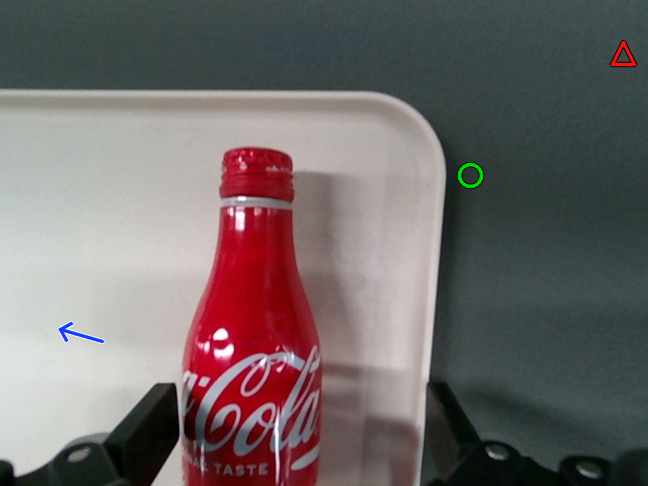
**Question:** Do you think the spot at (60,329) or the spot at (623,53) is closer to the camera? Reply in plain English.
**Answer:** Checking the spot at (60,329) against the spot at (623,53), the one with less depth is the spot at (623,53).

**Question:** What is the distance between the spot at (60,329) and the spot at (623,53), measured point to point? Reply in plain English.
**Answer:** From the spot at (60,329) to the spot at (623,53) it is 0.285 m.

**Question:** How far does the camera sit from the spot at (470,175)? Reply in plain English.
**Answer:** The spot at (470,175) is at a depth of 0.179 m.

